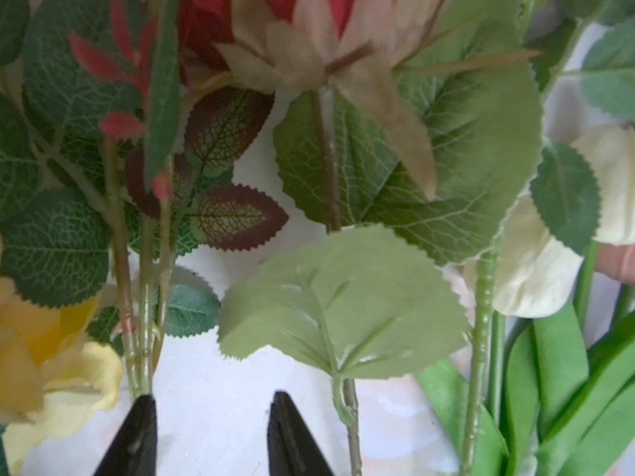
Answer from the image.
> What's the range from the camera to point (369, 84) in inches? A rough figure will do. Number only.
3
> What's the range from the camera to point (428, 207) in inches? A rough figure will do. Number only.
5
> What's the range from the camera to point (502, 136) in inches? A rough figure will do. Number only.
5
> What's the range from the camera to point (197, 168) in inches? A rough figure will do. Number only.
4
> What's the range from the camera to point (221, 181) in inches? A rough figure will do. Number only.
5
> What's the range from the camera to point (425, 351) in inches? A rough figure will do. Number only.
5
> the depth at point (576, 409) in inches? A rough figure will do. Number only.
8
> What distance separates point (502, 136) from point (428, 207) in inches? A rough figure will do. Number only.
1
